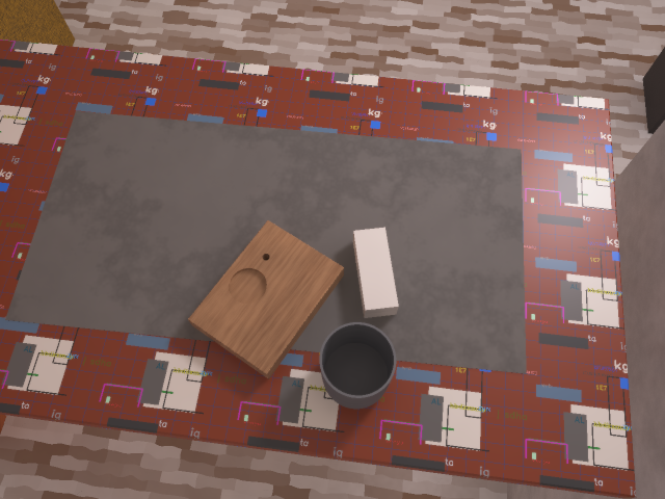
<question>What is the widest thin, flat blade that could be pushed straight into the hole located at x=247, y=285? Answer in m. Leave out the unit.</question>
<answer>0.043</answer>
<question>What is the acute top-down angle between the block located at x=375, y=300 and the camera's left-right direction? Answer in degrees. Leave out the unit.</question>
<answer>83</answer>
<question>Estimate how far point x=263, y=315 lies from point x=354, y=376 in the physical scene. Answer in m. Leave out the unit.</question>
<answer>0.122</answer>
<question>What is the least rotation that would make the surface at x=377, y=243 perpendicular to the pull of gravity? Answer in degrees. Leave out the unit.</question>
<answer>0</answer>
